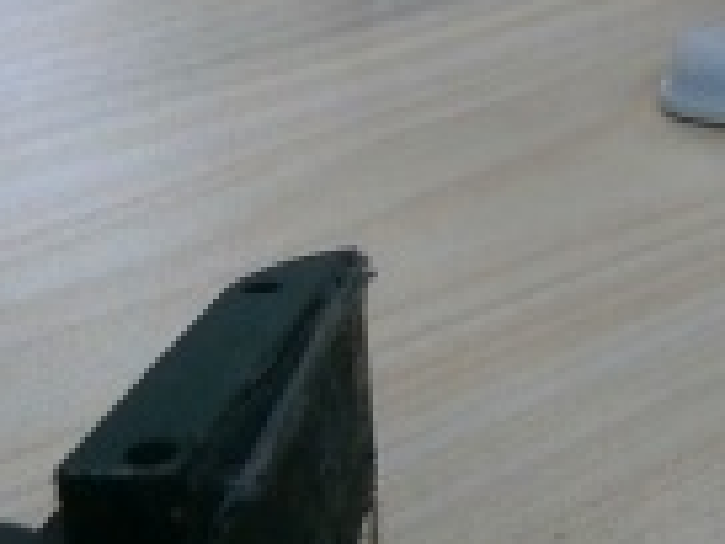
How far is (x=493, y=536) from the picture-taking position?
14.5 cm

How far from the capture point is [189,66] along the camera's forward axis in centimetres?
22.9

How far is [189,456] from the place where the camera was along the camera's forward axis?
0.231ft

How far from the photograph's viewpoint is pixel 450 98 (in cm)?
21.4

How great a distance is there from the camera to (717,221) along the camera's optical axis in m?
0.182

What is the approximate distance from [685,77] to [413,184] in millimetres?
53

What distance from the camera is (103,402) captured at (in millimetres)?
169

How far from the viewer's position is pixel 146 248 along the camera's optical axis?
0.629 ft

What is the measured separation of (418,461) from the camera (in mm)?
155

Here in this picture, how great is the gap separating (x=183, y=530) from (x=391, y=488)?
3.33 inches

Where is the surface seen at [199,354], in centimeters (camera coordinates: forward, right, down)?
(8.3, -1.0, 0.6)

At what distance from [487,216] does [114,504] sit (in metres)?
0.126

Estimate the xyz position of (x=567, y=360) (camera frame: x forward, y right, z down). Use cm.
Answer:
(16.4, 2.9, 1.3)

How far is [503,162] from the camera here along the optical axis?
7.85 inches

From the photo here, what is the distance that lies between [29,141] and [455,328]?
0.286ft

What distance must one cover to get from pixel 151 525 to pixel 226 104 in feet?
0.511

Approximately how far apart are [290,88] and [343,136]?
0.061ft

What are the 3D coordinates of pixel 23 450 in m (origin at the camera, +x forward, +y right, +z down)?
(0.164, -0.042, 0.023)
